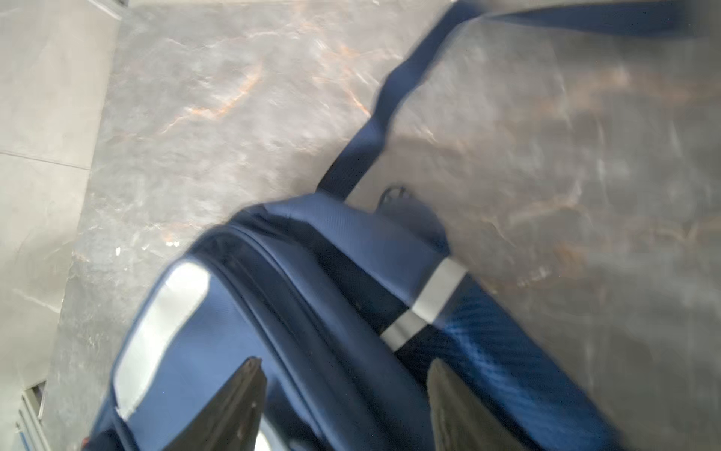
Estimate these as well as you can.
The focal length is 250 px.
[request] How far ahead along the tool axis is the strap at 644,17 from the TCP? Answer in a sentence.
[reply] Ignoring sideways offset, the strap at 644,17 is ahead of the fingertips along the gripper's axis by 10.3 centimeters.
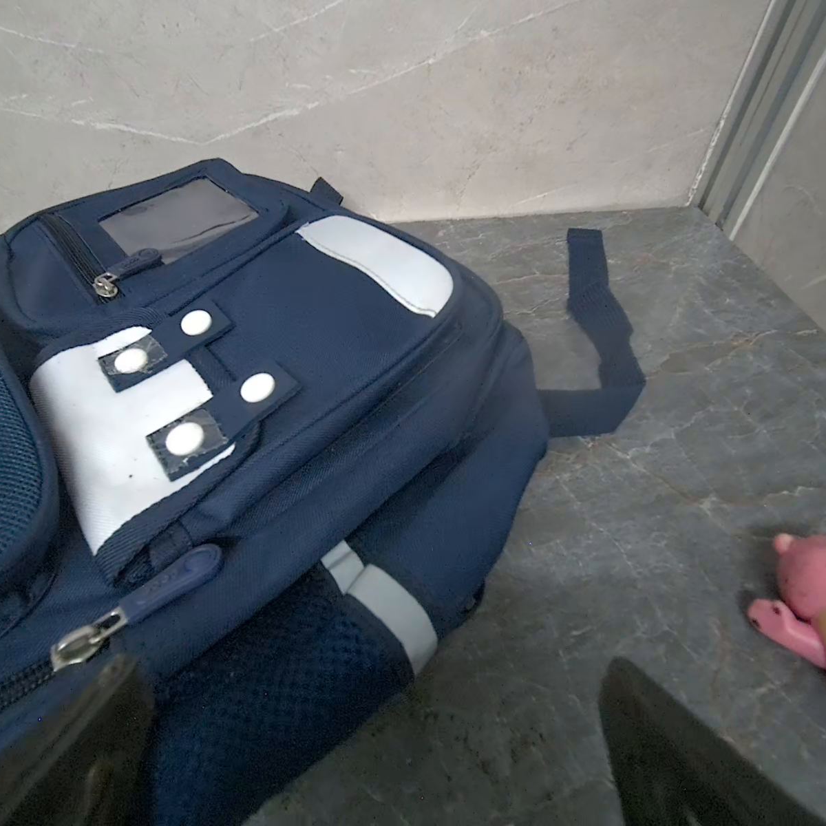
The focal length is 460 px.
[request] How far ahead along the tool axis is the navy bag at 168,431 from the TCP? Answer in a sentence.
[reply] Ignoring sideways offset, the navy bag at 168,431 is ahead of the fingertips along the gripper's axis by 9.6 centimeters.
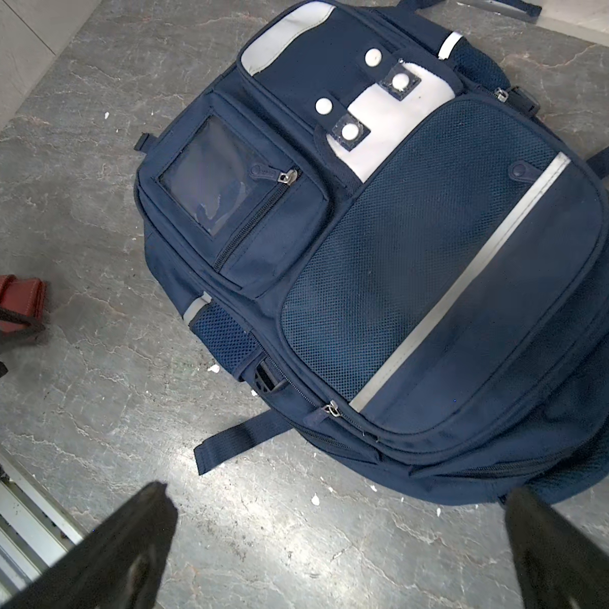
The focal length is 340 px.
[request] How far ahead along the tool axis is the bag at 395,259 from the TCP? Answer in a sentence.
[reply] Ignoring sideways offset, the bag at 395,259 is ahead of the fingertips along the gripper's axis by 16.8 centimeters.
